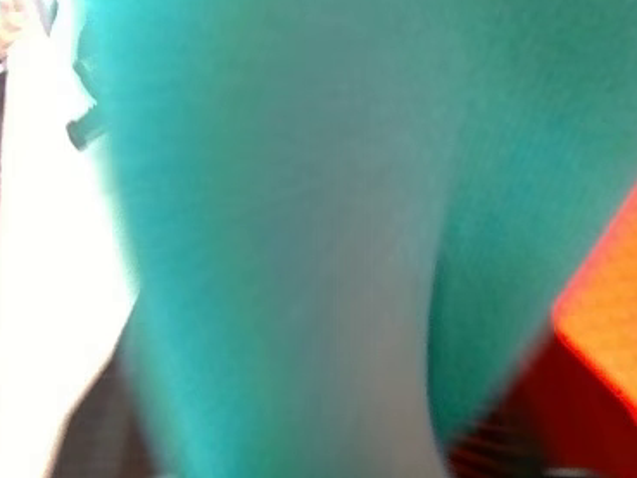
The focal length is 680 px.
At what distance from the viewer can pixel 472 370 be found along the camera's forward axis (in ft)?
0.206

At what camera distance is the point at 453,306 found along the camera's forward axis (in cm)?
6.2

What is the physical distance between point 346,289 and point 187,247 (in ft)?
0.047

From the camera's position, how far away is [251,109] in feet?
0.175

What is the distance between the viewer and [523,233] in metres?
0.062

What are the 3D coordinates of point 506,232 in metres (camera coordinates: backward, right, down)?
(-0.062, 0.017, -0.001)

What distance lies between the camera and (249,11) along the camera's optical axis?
0.169ft

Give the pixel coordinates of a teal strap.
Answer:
[296,188]

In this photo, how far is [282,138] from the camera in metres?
0.055

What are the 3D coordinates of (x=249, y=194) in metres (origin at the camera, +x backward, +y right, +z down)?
(-0.055, -0.006, -0.004)

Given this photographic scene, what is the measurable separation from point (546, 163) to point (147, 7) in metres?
0.036

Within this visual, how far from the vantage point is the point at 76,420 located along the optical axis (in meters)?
0.066

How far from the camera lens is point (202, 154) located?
5.2cm
